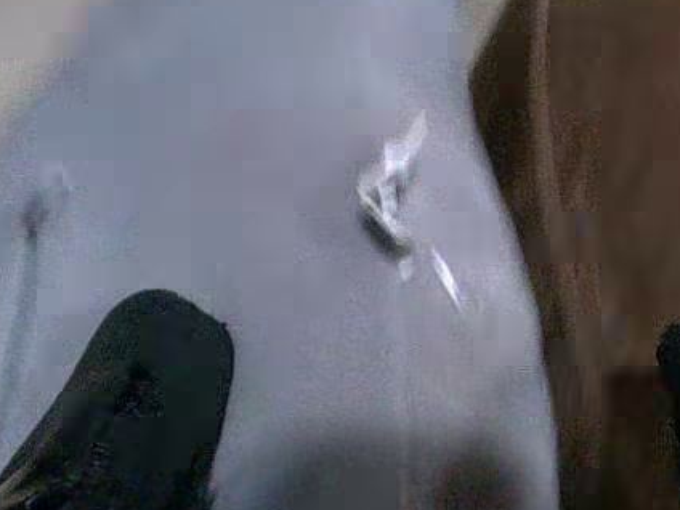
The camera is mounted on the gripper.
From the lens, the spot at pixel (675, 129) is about 0.143 metres away.
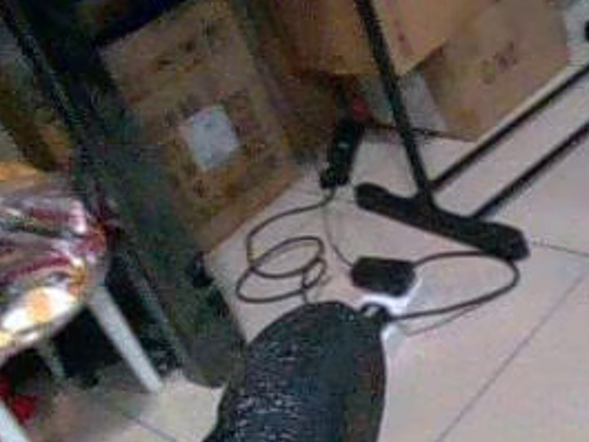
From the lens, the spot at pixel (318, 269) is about 1.427 metres away.
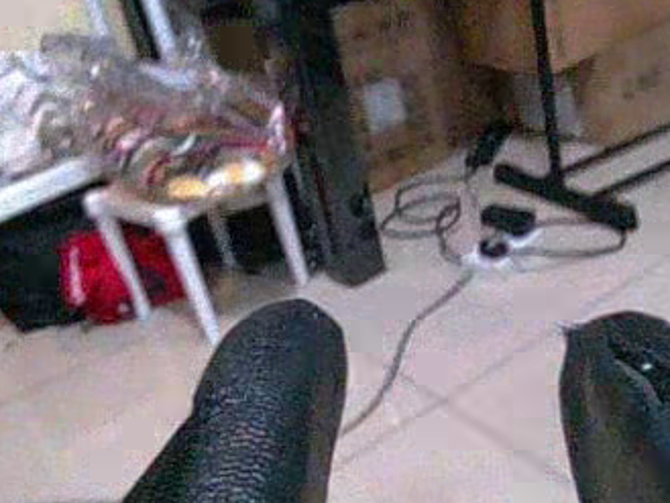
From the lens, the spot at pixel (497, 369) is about 1.122 metres away.
